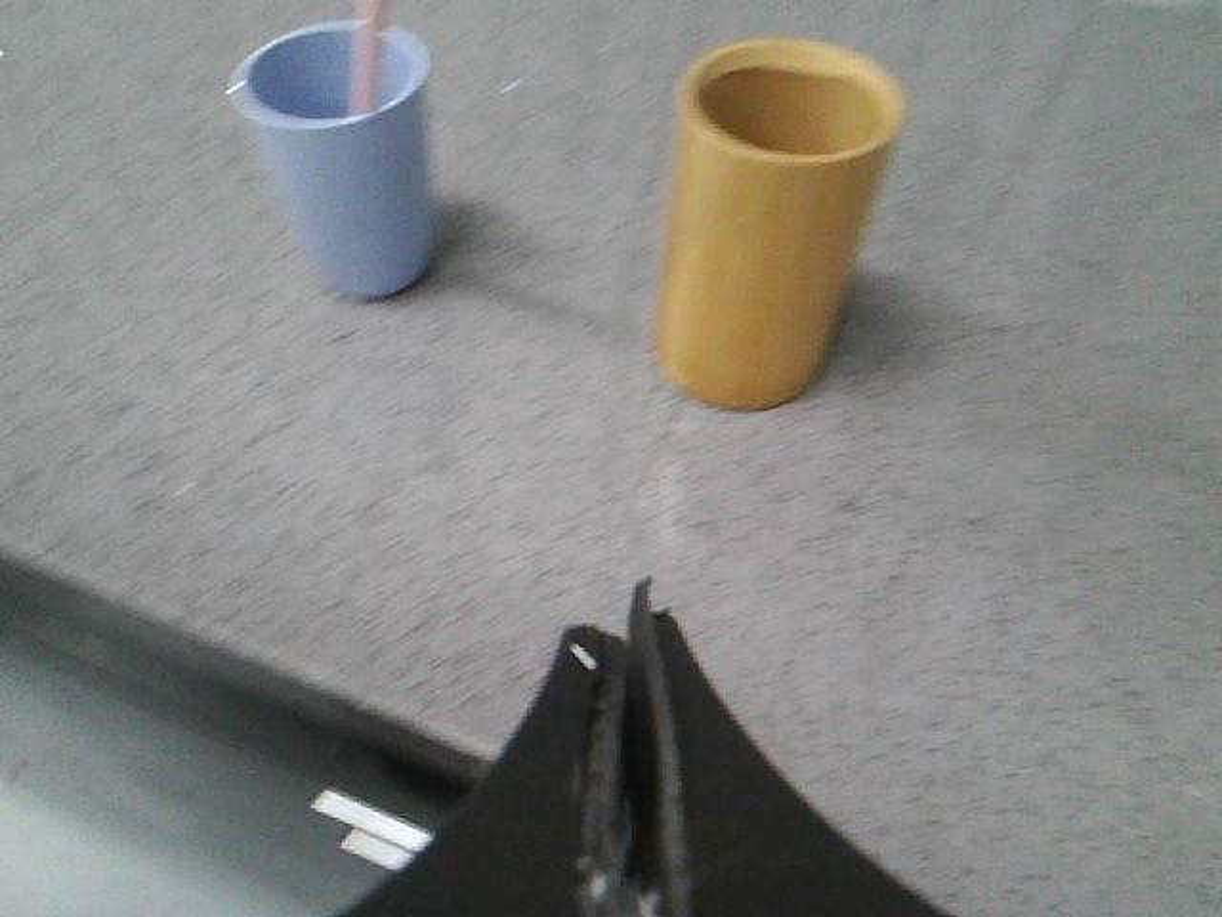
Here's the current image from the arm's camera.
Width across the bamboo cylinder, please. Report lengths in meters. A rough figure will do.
About 0.08 m.

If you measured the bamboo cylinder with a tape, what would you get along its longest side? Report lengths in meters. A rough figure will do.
About 0.15 m.

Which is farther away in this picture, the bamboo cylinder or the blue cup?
The blue cup.

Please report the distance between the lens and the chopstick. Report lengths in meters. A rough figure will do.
About 0.35 m.

